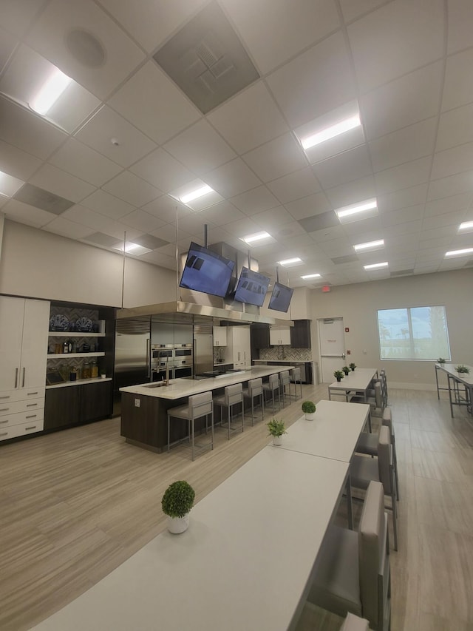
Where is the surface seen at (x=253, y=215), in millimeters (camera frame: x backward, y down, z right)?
(-4121, -1590, 277)

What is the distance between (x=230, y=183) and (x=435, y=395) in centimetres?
774

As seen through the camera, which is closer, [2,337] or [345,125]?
[345,125]

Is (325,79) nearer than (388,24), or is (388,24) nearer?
(388,24)

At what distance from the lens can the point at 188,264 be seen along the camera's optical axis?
3.51 m

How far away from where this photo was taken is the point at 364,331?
873 cm

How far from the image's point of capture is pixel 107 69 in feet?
6.33

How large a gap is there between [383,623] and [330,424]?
1565 millimetres

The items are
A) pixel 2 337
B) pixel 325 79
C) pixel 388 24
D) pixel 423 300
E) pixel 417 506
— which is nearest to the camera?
pixel 388 24

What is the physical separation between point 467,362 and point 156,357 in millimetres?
8542

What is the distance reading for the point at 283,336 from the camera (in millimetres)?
9562

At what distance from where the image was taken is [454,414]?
5.25 meters

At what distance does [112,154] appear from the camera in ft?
9.08

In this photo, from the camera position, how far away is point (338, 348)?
30.6ft

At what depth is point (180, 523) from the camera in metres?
1.15

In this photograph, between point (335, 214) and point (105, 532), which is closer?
point (105, 532)

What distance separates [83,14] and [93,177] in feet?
5.62

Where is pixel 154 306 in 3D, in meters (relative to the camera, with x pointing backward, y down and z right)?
(-3.43, -0.12, -1.08)

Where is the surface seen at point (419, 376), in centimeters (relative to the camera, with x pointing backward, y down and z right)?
(-780, 185, 552)

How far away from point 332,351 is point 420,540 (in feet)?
25.2

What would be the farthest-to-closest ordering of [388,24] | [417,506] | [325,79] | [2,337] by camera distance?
[2,337]
[417,506]
[325,79]
[388,24]

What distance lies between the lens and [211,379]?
505 cm

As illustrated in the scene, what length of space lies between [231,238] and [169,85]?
117 inches
